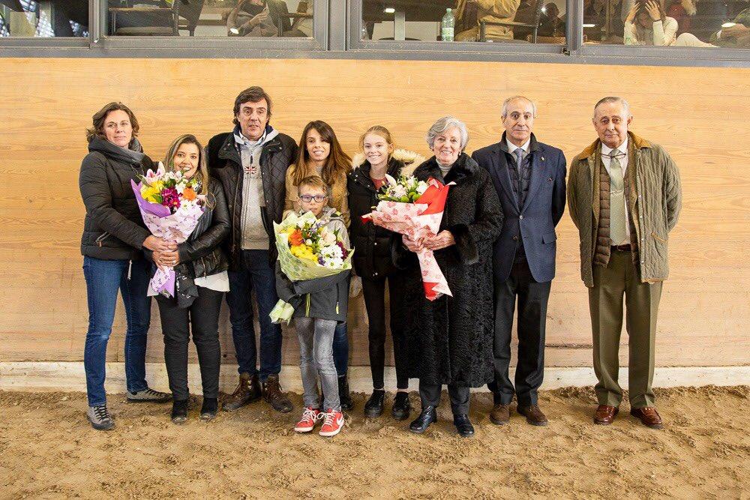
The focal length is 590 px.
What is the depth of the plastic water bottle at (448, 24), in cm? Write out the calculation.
Opposite edges: (448, 7), (447, 41)
True size: about 21.4 cm
Size in the image = sqrt((448 - 447)^2 + (41 - 7)^2) = 34 px
Depth = focal length * true size / size in the image = 590 * 21.4 / 34 = 371.4 cm
